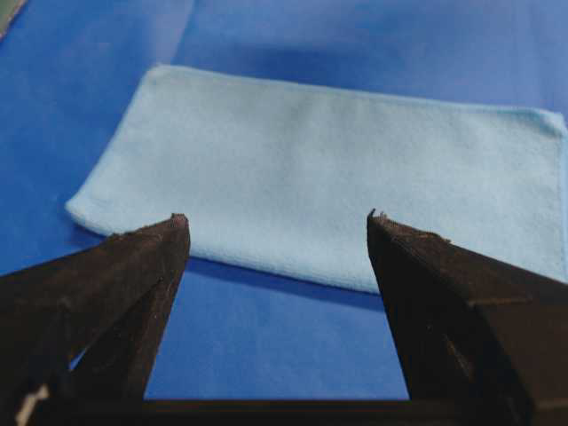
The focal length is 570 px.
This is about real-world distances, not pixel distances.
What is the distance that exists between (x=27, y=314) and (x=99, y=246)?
3.8cm

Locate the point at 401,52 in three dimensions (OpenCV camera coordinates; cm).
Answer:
(9.6, -11.7, 42.3)

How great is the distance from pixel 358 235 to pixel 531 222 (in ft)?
0.331

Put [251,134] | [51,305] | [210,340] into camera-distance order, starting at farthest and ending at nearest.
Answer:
[251,134] → [210,340] → [51,305]

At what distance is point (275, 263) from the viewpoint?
32.6 centimetres

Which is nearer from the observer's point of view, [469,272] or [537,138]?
[469,272]

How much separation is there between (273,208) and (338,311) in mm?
78

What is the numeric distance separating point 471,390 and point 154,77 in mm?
375

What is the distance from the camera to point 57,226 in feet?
1.154

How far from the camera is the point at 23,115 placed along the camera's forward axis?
0.412 metres

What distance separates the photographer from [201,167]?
0.372 m

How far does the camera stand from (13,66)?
44.5 cm

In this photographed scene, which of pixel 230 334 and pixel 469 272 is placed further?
pixel 230 334

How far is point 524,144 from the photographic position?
36.2 cm

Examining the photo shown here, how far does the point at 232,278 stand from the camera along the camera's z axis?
12.84 inches

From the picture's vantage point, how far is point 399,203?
345mm

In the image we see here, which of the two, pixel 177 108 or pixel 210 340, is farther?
pixel 177 108

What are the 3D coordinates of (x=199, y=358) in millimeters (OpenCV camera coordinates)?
(-39, 79, 299)

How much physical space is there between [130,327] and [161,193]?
0.234 m

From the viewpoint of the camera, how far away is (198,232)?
0.343 m

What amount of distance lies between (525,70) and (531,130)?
2.43 inches

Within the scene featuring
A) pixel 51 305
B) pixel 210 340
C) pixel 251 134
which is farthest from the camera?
pixel 251 134

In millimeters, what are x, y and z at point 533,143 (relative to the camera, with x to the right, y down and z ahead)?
(167, -42, 362)
